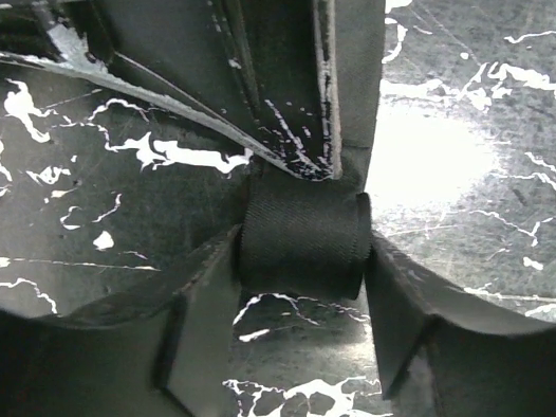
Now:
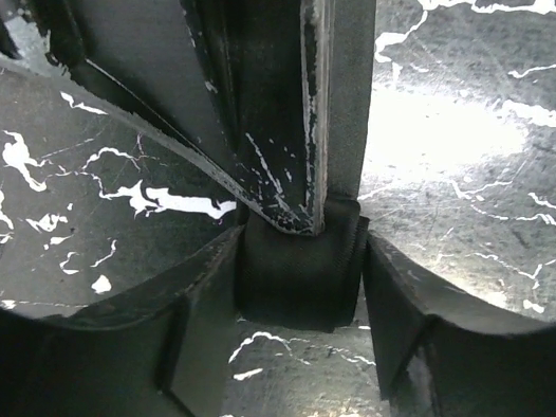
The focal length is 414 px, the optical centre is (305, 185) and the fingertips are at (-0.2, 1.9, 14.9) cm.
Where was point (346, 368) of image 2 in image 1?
[354, 328]
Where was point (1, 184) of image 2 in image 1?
[1, 134]
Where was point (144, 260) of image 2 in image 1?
[149, 215]
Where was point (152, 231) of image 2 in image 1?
[159, 185]
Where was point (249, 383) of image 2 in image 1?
[255, 345]
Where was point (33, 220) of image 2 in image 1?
[33, 172]
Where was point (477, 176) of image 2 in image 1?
[478, 135]
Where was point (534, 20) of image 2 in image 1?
out of view
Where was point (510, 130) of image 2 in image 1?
[507, 92]
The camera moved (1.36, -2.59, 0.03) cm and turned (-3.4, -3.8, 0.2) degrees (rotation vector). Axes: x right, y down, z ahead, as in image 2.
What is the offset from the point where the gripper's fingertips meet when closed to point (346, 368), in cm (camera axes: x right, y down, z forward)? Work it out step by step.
In image 1: (354, 328)
Lens distortion: small
Without the rotation = (354, 328) rotated by (3.4, 3.8, -0.2) degrees = (381, 302)
Parallax in y = 302 − 368 = -66 px
Pixels from centre = 302 − 185 = 117 px
Depth = (focal length × move down − pixels from centre × move ahead) / parallax = (414 × (-2.59) − 117 × 0.03) / (-66) = (-1072.26 − 3.51) / (-66) = -1075.77 / (-66) = 16.3 cm
Right of the camera = (x − centre x) × depth / focal length = (346 − 305) × 16.3 / 414 = 1.6 cm
Down from the camera = (y − centre y) × depth / focal length = (368 − 185) × 16.3 / 414 = 7.2 cm
From the fingertips = (right, down, depth) − fingertips = (1.6, 7.2, 16.3) − (-0.2, 1.9, 14.9) = (1.8, 5.3, 1.4) cm
Between the fingers? no
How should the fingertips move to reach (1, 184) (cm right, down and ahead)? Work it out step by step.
In image 1: (1, 134)
Lens distortion: small
Without the rotation = (1, 134) rotated by (3.4, 3.8, -0.2) degrees = (39, 113)
Parallax in y = 113 − 184 = -71 px
Pixels from centre = 113 − 185 = -72 px
Depth = (focal length × move down − pixels from centre × move ahead) / parallax = (414 × (-2.59) − (-72) × 0.03) / (-71) = (-1072.26 − (-2.16)) / (-71) = -1070.1 / (-71) = 15.1 cm
Right of the camera ≈ -11.3 cm
Down from the camera ≈ 0.0 cm
From the fingertips = (right, down, depth) − fingertips = (-11.3, 0.0, 15.1) − (-0.2, 1.9, 14.9) = (-11.1, -1.9, 0.2) cm
Between the fingers? no
